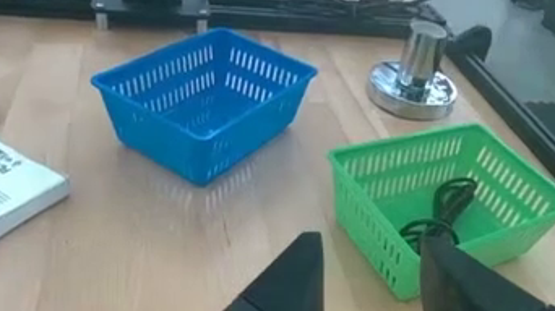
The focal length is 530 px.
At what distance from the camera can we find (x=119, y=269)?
339mm

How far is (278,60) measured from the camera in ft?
1.58

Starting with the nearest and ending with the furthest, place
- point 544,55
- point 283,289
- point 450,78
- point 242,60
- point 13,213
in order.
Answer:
1. point 283,289
2. point 13,213
3. point 242,60
4. point 450,78
5. point 544,55

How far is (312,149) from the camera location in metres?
0.47

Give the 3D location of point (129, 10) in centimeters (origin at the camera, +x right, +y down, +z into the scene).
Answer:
(-15.8, -15.7, 59.7)

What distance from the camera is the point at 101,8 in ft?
1.94

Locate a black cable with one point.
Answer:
(442, 206)

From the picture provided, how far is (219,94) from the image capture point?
51.8cm

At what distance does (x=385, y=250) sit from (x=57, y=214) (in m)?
0.22

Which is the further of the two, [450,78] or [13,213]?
[450,78]

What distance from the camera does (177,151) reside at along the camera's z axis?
39.4 centimetres

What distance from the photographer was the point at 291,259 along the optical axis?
0.09 m

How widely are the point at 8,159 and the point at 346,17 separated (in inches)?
17.14

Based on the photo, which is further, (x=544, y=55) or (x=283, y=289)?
(x=544, y=55)

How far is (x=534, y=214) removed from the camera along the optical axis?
38.0 centimetres

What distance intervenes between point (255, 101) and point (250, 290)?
0.44 metres

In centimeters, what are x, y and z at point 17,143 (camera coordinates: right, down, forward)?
(-19.9, -0.9, 42.9)

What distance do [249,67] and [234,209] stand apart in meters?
0.16
